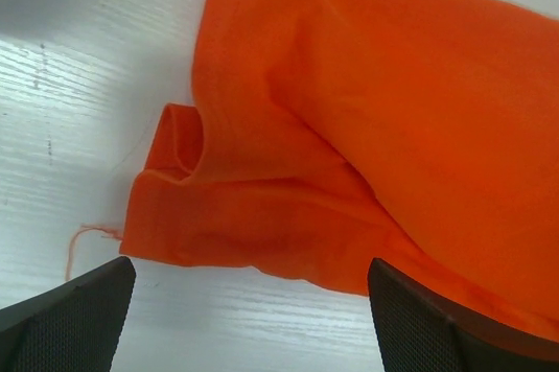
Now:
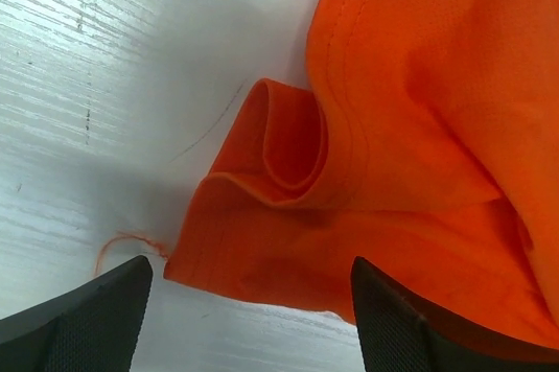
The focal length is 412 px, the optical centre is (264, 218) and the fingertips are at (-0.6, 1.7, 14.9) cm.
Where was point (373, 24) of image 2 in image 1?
[233, 58]
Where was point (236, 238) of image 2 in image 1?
[167, 217]
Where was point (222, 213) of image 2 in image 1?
[154, 200]
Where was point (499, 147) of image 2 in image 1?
[336, 127]
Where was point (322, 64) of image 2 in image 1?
[202, 89]
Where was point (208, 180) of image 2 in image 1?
[140, 177]
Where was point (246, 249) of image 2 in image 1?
[176, 225]
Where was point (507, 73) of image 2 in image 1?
[326, 78]
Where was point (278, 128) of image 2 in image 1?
[182, 134]
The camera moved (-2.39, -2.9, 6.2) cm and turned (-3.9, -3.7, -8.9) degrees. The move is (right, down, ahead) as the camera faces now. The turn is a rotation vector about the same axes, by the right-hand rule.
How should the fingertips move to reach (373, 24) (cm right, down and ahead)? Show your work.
Match in image 1: (233, 58)
Lens distortion: small
Without the rotation = (233, 58) rotated by (3.9, 3.7, 8.9) degrees = (287, 24)
Shift in x = 287 - 373 = -86 px
Pixels from centre = 287 - 264 = 23 px
Depth = (focal length * move right - pixels from centre * move ahead) / shift = (412 * (-2.39) - 23 * 6.2) / (-86) = (-984.68 - 142.6) / (-86) = -1127.28 / (-86) = 13.1 cm
Right of the camera = (x - centre x) * depth / focal length = (373 - 264) * 13.1 / 412 = 3.5 cm
Down from the camera = (y - centre y) * depth / focal length = (24 - 218) * 13.1 / 412 = -6.2 cm
Offset = (right, down, depth) - fingertips = (3.5, -6.2, 13.1) - (-0.6, 1.7, 14.9) = (4.1, -7.9, -1.8) cm
Would closing now pinch that exact spot? no
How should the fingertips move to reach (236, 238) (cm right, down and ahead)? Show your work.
Match in image 1: (167, 217)
Lens distortion: small
Without the rotation = (167, 217) rotated by (3.9, 3.7, 8.9) degrees = (198, 176)
Shift in y = 176 - 238 = -62 px
Pixels from centre = 176 - 218 = -42 px
Depth = (focal length * move down - pixels from centre * move ahead) / shift = (412 * (-2.9) - (-42) * 6.2) / (-62) = (-1194.8 - (-260.4)) / (-62) = -934.4 / (-62) = 15.1 cm
Right of the camera = (x - centre x) * depth / focal length = (236 - 264) * 15.1 / 412 = -1.0 cm
Down from the camera = (y - centre y) * depth / focal length = (238 - 218) * 15.1 / 412 = 0.7 cm
Offset = (right, down, depth) - fingertips = (-1.0, 0.7, 15.1) - (-0.6, 1.7, 14.9) = (-0.4, -1.0, 0.2) cm
Would closing now pinch that exact spot? maybe
